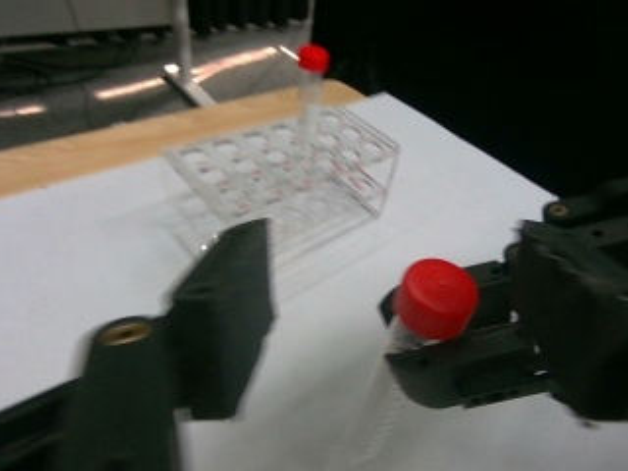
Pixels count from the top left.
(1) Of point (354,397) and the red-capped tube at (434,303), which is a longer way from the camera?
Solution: point (354,397)
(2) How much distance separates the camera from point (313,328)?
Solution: 28.5 centimetres
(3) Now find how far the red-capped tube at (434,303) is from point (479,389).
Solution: 3.2 centimetres
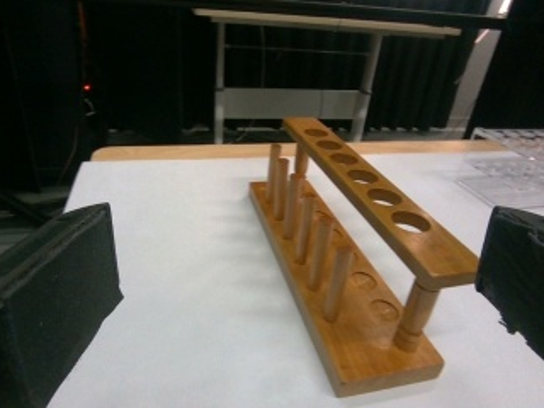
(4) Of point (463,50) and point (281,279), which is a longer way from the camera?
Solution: point (463,50)
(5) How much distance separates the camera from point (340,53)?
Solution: 217.1 centimetres
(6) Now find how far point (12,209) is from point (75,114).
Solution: 39.7 centimetres
